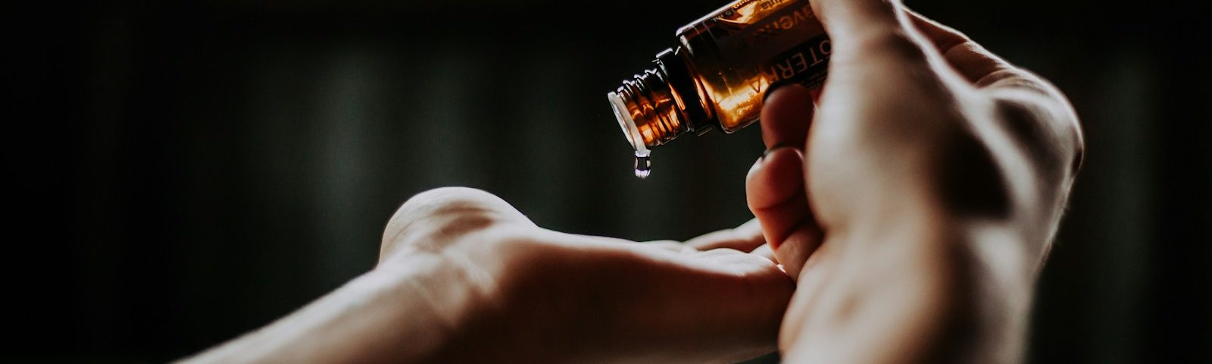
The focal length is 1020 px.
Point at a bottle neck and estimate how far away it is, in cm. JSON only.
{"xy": [660, 103], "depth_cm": 24.9}
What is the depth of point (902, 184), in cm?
19.8
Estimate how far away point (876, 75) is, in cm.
21.6
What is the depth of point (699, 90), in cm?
24.1
